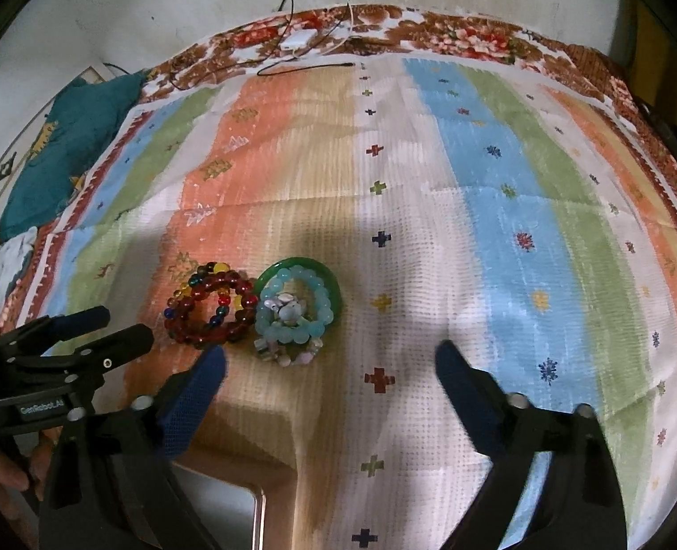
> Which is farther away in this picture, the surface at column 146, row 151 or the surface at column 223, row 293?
the surface at column 146, row 151
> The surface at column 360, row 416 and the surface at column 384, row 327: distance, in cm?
6.5 cm
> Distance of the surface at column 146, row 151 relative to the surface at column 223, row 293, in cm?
39.0 cm
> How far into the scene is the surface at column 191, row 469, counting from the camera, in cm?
9.7 cm
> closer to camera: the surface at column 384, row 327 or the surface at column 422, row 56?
the surface at column 384, row 327
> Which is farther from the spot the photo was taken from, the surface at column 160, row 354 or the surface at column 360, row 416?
the surface at column 160, row 354
